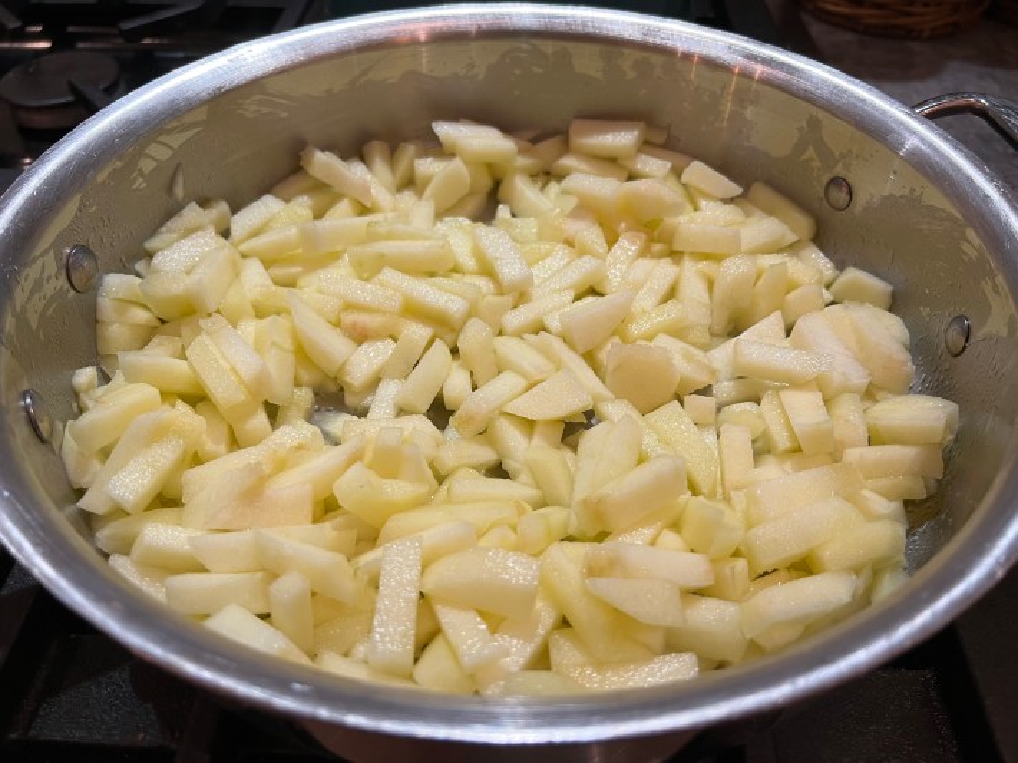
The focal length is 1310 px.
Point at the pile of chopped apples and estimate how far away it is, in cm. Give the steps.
Position in the image: (505, 413)
Opposite edges: (82, 406), (957, 420)
Size in the image = √((957 - 82)² + (420 - 406)²) = 875 px
Physical size ≈ 26.0 cm
Depth = focal length × physical size / size in the image = 1310 × 26.0 / 875 = 38.9 cm
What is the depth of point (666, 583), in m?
0.332
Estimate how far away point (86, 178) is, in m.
0.398
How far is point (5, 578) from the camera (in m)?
0.366
